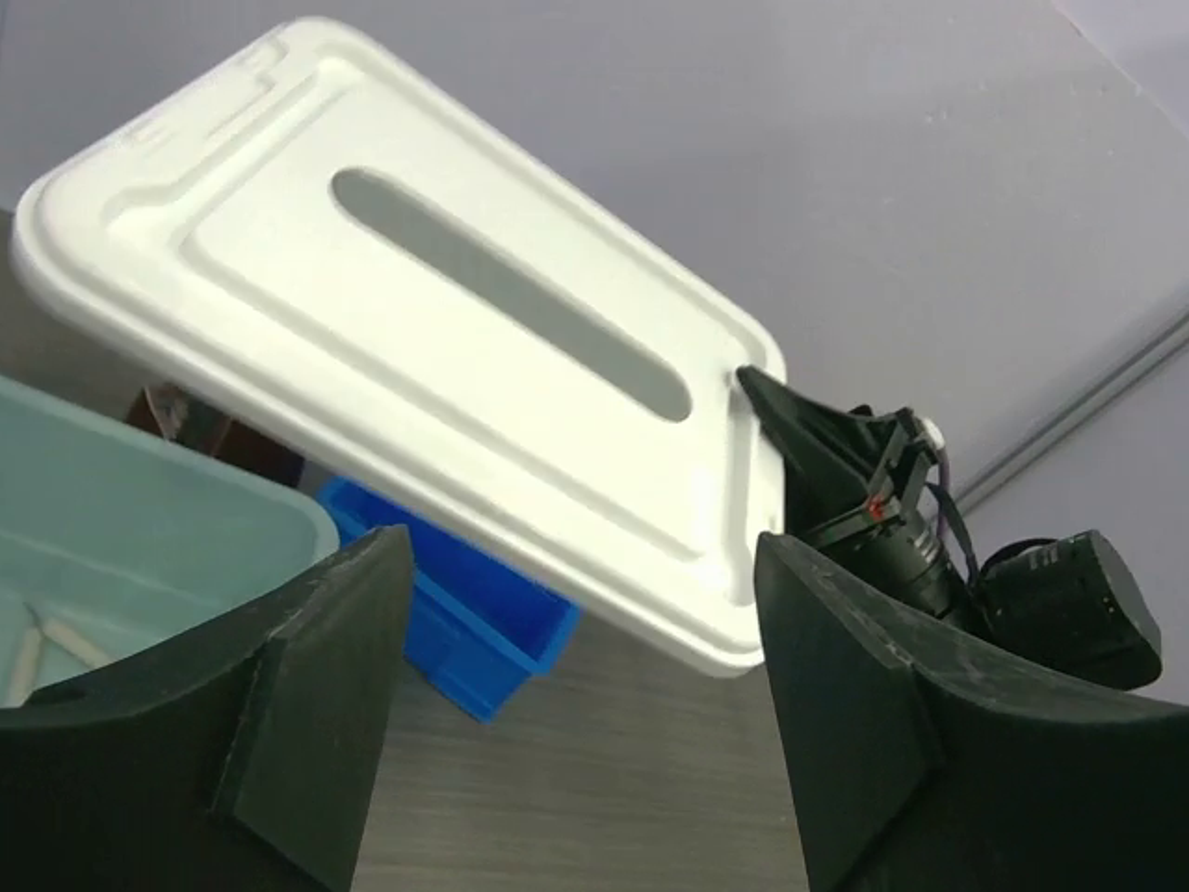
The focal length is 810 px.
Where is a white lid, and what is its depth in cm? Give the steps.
Pixel: (543, 417)
Edge pixels: (123, 126), (781, 497)
Span in the image = √((781 − 123)² + (497 − 126)²) = 755 px
True span ≈ 28.4 cm
Depth = focal length × true span / span in the image = 810 × 28.4 / 755 = 30.5 cm
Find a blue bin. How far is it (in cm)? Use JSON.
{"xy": [476, 642], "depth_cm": 54.6}
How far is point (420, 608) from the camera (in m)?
0.55
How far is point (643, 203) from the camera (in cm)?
75.6
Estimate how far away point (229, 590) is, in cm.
48.4
